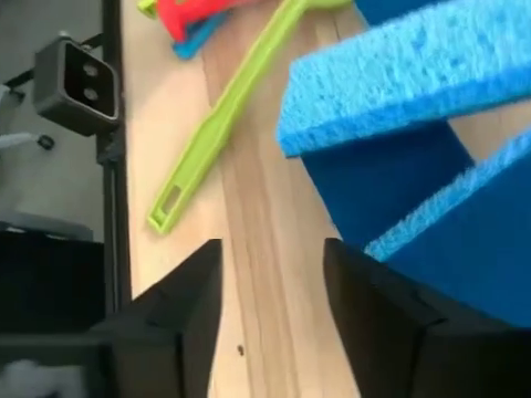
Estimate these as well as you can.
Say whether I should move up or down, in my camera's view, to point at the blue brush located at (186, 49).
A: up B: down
A: up
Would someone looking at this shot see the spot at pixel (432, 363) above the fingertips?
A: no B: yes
A: no
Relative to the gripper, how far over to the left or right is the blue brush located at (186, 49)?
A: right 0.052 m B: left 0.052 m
B: left 0.052 m
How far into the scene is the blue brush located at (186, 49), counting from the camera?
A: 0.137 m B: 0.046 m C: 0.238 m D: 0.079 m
C: 0.238 m
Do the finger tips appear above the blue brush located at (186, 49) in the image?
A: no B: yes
A: no
